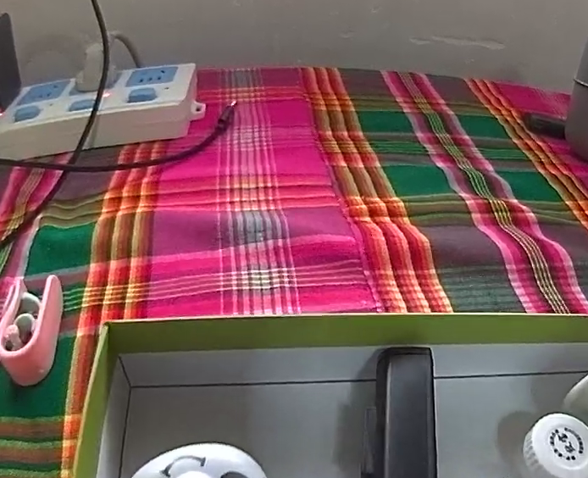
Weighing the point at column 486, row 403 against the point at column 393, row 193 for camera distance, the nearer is the point at column 486, row 403.
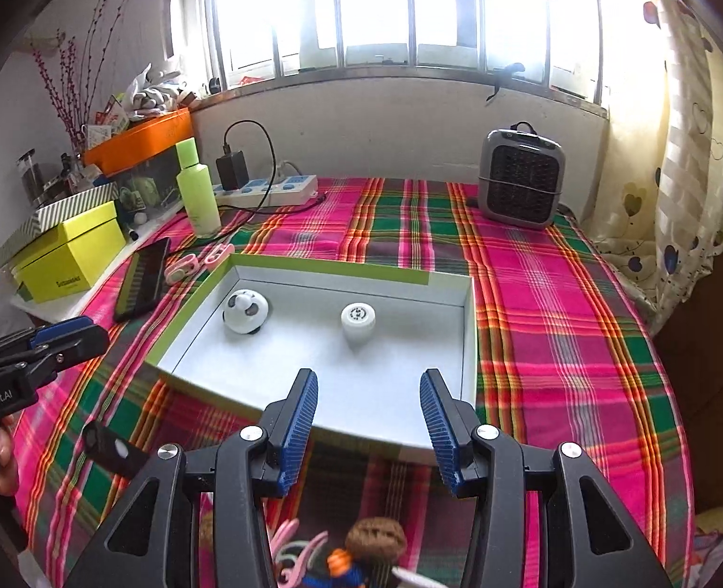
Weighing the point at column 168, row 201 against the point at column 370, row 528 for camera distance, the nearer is the point at column 370, row 528.
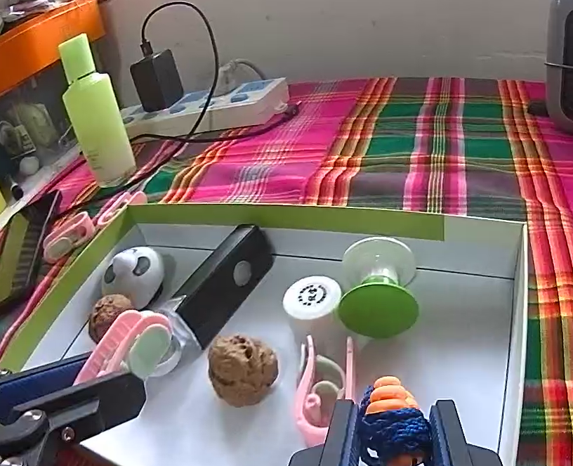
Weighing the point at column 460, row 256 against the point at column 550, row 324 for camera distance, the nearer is the point at column 550, row 324.
